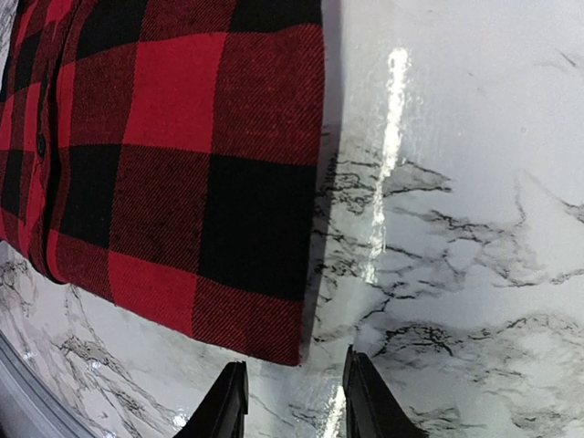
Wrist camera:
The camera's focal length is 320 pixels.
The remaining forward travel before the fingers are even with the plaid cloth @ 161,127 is 4.3 centimeters.
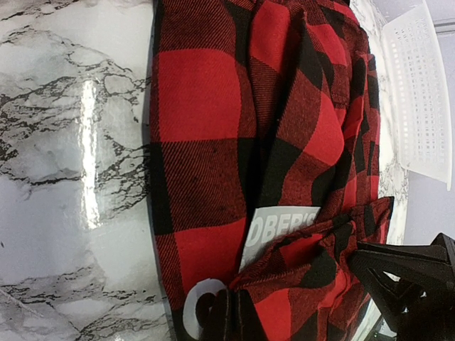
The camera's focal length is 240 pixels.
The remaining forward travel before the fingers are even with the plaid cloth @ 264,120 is 5.1 centimeters.
